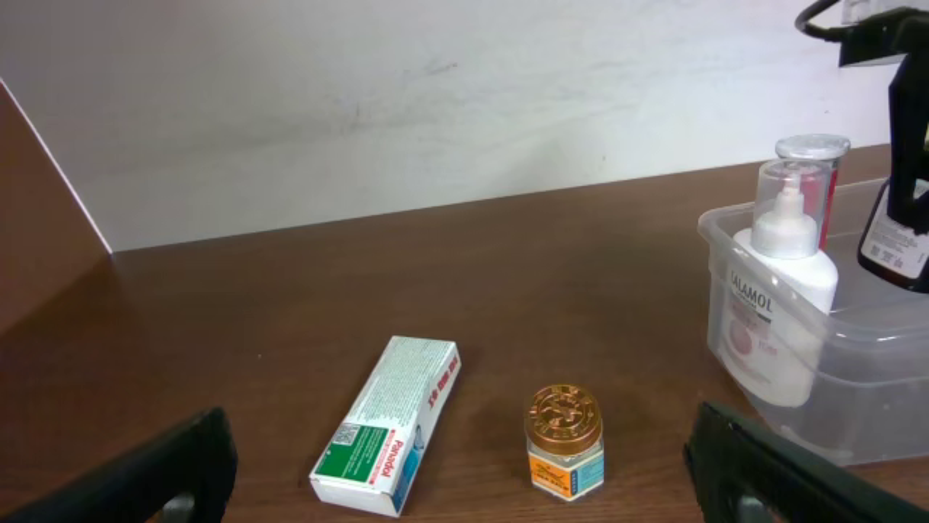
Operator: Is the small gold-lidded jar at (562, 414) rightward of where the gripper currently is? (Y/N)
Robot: Y
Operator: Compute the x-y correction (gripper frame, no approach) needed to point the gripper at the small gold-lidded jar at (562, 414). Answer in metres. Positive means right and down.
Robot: (0.049, 0.103)
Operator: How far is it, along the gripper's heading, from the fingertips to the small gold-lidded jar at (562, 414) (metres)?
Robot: 0.111
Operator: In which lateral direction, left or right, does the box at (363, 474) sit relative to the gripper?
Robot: left
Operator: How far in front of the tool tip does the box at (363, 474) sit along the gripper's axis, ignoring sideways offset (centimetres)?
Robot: 10.5
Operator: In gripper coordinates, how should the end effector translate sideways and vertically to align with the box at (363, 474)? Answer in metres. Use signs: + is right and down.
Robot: (-0.055, 0.140)
